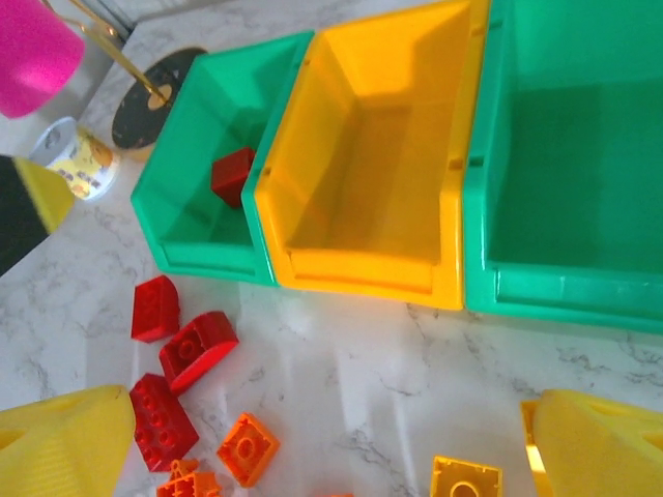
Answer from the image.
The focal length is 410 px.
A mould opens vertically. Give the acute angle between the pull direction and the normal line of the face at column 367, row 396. 0 deg
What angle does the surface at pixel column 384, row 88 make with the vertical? 5 deg
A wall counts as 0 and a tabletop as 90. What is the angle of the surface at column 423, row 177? 89 deg
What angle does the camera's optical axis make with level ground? 54 deg
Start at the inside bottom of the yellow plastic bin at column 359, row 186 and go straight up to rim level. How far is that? 7.6 cm
